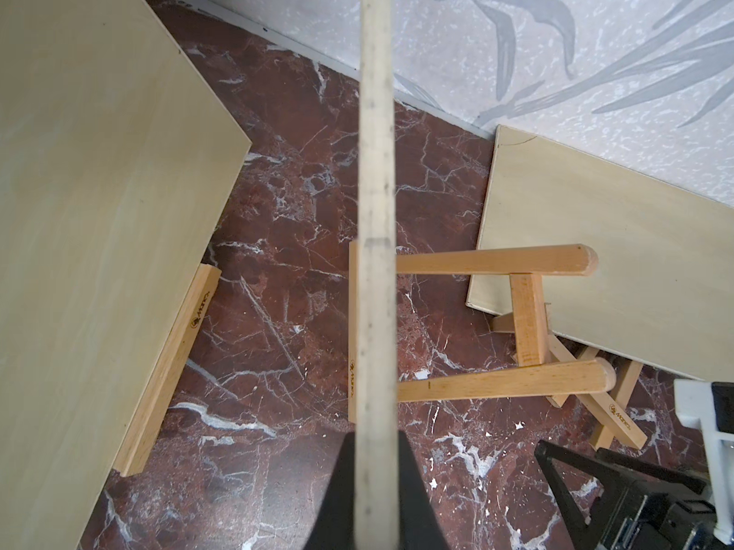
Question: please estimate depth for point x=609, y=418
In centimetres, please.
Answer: 40

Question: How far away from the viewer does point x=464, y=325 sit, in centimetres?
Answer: 44

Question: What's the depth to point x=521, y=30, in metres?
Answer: 0.38

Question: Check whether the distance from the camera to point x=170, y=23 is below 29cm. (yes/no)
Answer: No

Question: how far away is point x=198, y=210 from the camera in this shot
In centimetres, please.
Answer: 32

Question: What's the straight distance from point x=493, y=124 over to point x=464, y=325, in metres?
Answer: 0.32

